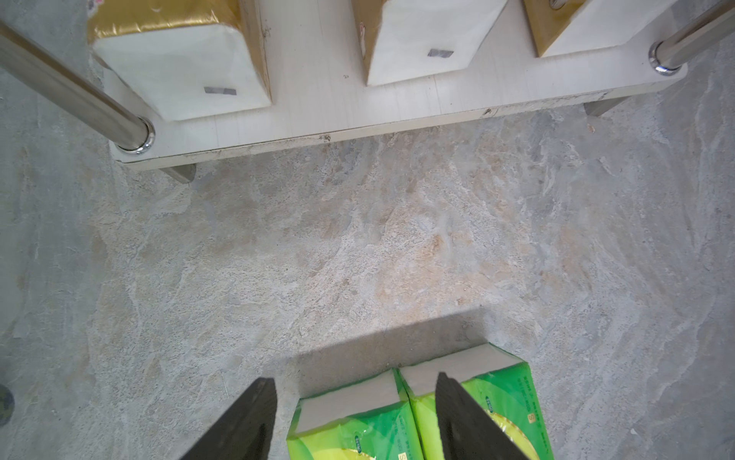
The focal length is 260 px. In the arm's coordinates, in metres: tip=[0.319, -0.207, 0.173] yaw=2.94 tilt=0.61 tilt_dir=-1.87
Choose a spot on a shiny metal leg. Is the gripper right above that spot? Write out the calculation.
Shiny metal leg: pixel (182, 173)
Going straight down, the gripper lands at: (348, 316)
Offset right in the picture ≈ -0.159 m
Offset up in the picture ≈ 0.129 m
Picture right, in the arm's axes = (cos(yaw), sin(yaw)) = (cos(2.94), sin(2.94)) = (-0.980, 0.200)
Picture up, in the arm's axes = (-sin(yaw), cos(yaw)) = (-0.200, -0.980)
Move = offset right * picture right + offset up * picture up = -0.159 * (-0.980, 0.200) + 0.129 * (-0.200, -0.980) = (0.130, -0.158) m
Target = tip + move = (0.319, -0.207) + (0.130, -0.158) = (0.449, -0.365) m
Length of the move = sqrt(0.130^2 + (-0.158)^2) = 0.205 m
Lined up (within 0.02 m)? 0.205 >= 0.02, so no
